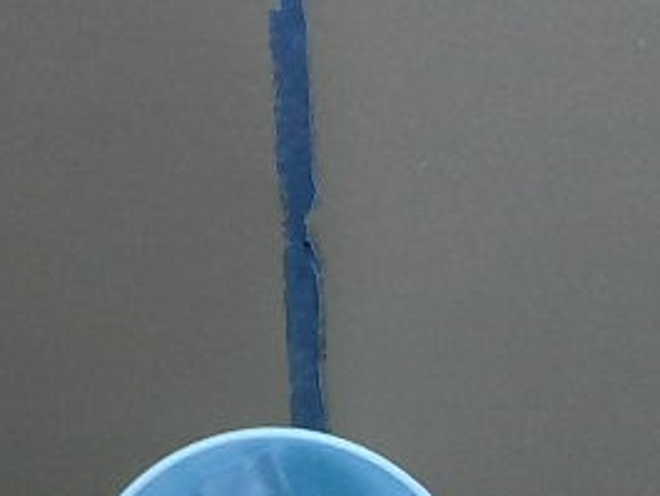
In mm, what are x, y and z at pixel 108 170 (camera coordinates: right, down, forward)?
(-58, -20, 297)

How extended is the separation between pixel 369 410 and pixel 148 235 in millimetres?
71

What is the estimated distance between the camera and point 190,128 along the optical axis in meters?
0.298

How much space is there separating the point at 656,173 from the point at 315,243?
8.8 centimetres

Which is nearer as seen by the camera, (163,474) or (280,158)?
(163,474)

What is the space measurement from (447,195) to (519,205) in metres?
0.018

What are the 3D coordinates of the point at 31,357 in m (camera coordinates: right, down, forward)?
(-0.077, 0.028, 0.294)

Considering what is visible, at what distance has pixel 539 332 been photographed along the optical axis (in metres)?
0.299

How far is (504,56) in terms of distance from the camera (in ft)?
0.993

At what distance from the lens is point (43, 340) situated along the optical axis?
0.965 feet

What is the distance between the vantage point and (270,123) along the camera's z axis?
0.982ft

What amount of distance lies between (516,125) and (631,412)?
0.250 feet

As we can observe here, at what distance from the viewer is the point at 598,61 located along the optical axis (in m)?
0.303

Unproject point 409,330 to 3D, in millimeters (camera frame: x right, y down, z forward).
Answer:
(20, 20, 298)

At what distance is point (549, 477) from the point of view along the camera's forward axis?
0.298 meters

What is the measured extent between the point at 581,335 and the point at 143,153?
120mm

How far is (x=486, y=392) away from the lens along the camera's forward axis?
29.8cm

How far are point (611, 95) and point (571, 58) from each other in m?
0.014

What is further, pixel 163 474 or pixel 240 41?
pixel 240 41

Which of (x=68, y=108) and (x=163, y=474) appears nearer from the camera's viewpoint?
(x=163, y=474)

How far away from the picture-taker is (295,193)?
0.980 ft
